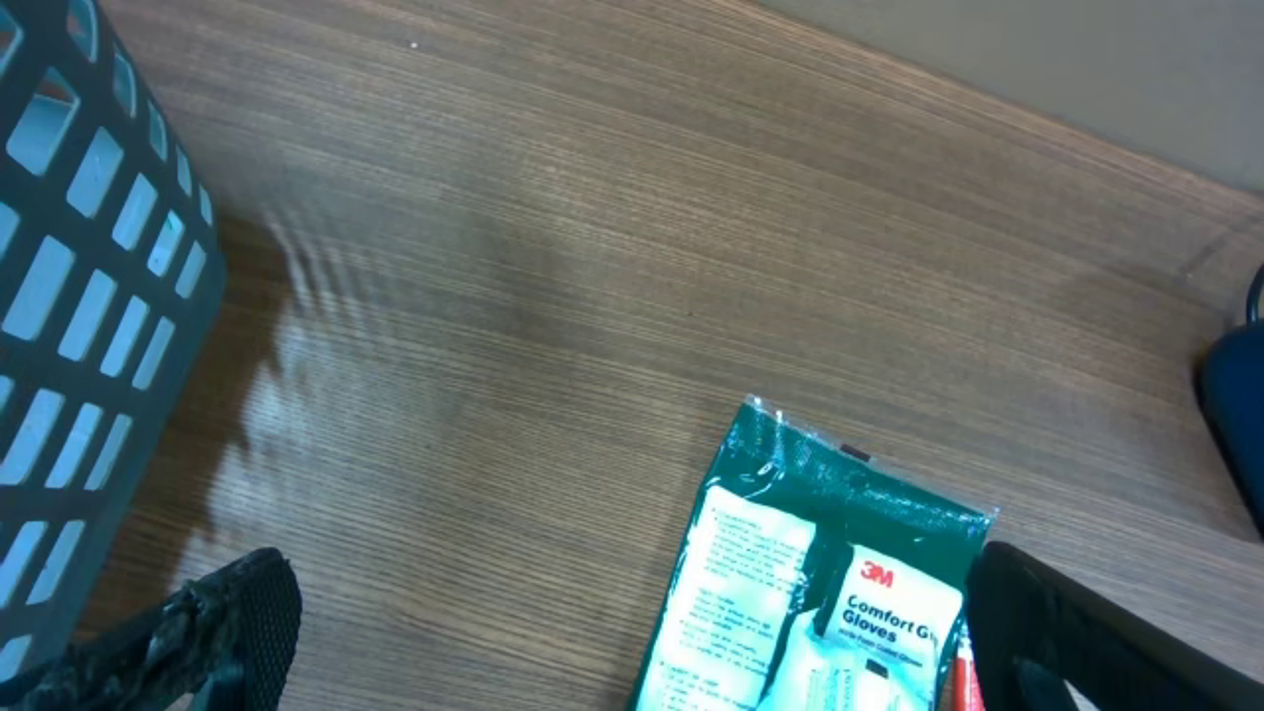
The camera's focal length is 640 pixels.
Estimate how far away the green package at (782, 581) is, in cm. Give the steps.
Physical size ≈ 13.4 cm
Endpoints: (681, 548), (957, 639)
Apparent size = √((957 − 681)² + (639 − 548)²) = 291 px
Depth = focal length × physical size / apparent size = 640 × 13.4 / 291 = 29.5 cm
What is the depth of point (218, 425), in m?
0.276
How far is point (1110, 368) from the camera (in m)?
0.363
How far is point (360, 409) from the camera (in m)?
0.289
